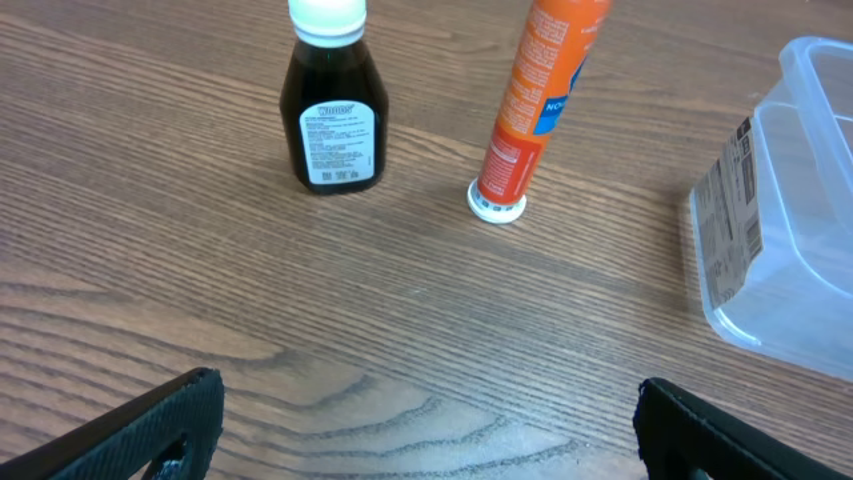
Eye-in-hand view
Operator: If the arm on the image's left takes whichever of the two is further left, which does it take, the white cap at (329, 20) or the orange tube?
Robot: The white cap.
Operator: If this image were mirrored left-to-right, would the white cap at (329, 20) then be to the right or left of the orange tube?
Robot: Right.
